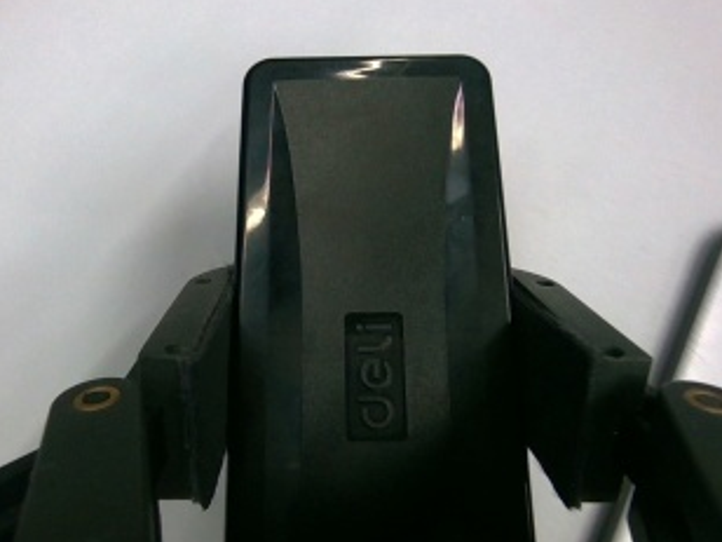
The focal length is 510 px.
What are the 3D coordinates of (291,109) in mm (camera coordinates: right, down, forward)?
(-12, -28, 89)

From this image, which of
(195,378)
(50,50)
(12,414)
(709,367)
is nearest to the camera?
(195,378)

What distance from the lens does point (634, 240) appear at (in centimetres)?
16.3

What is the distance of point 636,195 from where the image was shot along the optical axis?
0.555 ft

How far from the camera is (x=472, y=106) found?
0.091 metres

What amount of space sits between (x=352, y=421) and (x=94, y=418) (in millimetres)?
36

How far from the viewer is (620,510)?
12.6 centimetres

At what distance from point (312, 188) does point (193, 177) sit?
8.6cm

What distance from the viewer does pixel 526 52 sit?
18.7cm

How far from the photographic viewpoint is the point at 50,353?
5.26 inches

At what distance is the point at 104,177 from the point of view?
0.154 metres

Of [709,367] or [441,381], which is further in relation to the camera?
[709,367]

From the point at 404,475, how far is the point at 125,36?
176 mm

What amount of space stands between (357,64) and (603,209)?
0.109m

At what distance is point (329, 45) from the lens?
0.181 metres

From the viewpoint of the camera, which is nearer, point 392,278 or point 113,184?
point 392,278

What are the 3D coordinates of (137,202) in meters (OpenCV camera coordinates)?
(-0.069, -0.021, 0.152)

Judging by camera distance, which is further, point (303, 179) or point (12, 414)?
point (12, 414)

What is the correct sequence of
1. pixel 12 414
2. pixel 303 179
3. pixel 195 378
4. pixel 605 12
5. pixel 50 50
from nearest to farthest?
pixel 195 378 → pixel 303 179 → pixel 12 414 → pixel 50 50 → pixel 605 12

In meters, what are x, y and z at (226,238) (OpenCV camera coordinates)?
(-0.041, -0.010, 0.151)

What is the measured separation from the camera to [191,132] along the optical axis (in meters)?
0.163

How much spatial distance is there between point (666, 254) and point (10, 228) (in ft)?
0.656
